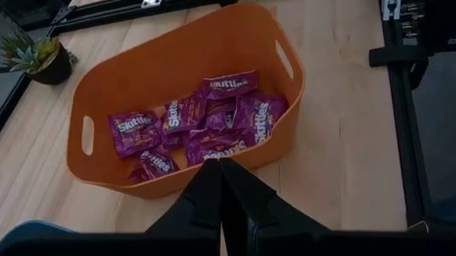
compared to the orange bin @ (234,41), the small potted green plant @ (39,58) is more to the left in this shot.
Camera depth of the orange bin @ (234,41) relative to the small potted green plant @ (39,58): closer.
